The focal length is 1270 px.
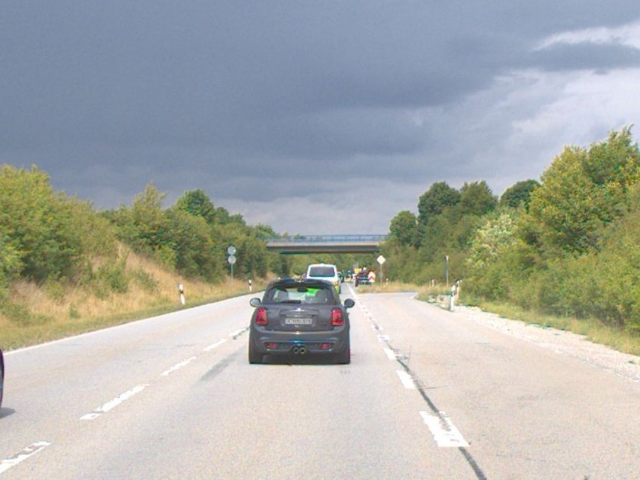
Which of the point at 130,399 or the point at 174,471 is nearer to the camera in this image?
the point at 174,471

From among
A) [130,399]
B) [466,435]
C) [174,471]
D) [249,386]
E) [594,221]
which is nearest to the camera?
[174,471]

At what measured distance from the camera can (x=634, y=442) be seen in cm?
1159

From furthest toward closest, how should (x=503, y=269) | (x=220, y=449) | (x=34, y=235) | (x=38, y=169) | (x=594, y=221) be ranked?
(x=503, y=269)
(x=38, y=169)
(x=594, y=221)
(x=34, y=235)
(x=220, y=449)

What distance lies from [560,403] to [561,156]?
48.8 m

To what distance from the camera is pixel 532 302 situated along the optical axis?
5299 centimetres

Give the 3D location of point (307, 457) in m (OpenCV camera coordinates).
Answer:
(-0.10, 1.78, 10.84)

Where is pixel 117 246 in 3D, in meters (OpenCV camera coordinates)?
(-11.52, 0.39, 73.64)

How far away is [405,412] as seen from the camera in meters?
14.4

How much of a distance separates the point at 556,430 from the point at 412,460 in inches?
98.4

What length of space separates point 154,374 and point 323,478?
10816 mm

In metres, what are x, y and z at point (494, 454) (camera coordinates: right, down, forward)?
(1.51, 1.77, 10.87)

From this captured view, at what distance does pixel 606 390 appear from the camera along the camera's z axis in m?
17.1

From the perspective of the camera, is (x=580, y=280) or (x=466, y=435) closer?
(x=466, y=435)

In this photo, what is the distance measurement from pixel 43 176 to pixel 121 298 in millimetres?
6617

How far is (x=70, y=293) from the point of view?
177ft

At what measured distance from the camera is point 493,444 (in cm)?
1158

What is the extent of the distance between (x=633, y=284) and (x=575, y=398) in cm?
1924

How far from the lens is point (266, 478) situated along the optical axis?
9.71 metres

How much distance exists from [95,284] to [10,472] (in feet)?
162

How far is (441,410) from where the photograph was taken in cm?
1462

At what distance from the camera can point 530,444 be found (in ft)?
38.0

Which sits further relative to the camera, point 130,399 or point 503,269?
point 503,269
